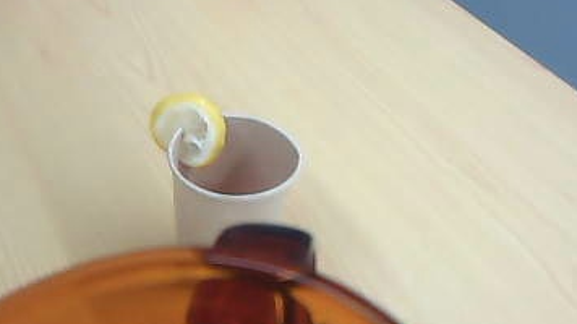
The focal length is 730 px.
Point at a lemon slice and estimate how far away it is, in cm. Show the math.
Pixel: (188, 114)
Opposite edges: (156, 104), (222, 148)
Apparent size = sqrt((222 - 156)**2 + (148 - 104)**2) = 79 px
True size ~ 4.5 cm
Distance from the camera = focal length * true size / apparent size = 730 * 4.5 / 79 = 41.6 cm
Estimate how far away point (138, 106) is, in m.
0.589
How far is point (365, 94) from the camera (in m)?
0.654
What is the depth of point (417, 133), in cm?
61.9
